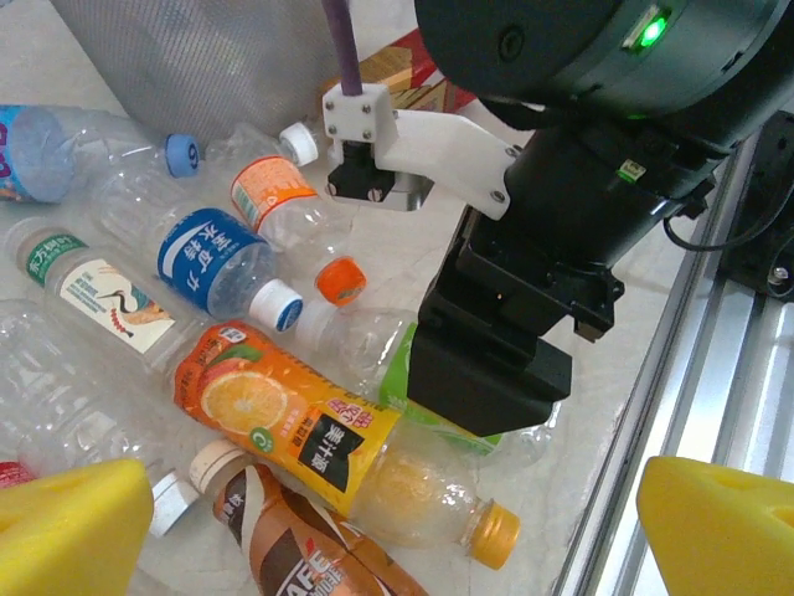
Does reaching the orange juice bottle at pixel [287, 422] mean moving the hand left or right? left
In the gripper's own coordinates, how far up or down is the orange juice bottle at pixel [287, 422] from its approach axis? 9.9cm down
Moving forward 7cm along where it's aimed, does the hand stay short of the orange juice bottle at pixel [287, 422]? yes
